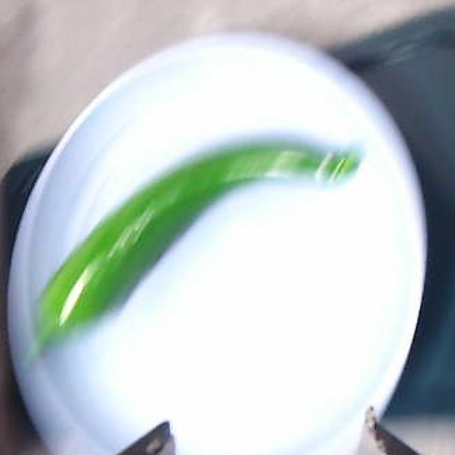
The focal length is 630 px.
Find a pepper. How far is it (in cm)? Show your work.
Position in the image: (167, 226)
Edge pixels: (40, 300), (304, 146)
Size in the image = sqrt((304 - 40)**2 + (300 - 146)**2) = 306 px
Physical size ~ 13.9 cm
Depth = focal length * physical size / size in the image = 630 * 13.9 / 306 = 28.6 cm
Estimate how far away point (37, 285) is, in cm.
30.2
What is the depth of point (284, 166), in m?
0.252
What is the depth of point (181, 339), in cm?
29.1
